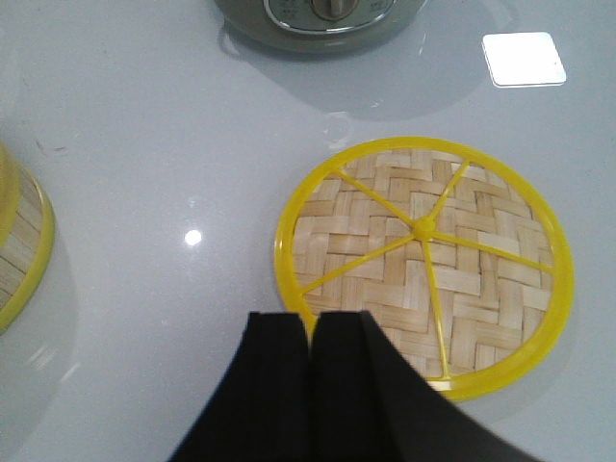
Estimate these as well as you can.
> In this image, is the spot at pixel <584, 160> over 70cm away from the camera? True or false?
False
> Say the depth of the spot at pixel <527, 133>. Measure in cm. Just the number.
43.9
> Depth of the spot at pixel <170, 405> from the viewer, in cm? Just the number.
32.7
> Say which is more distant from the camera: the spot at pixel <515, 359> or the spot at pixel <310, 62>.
spot at pixel <310, 62>
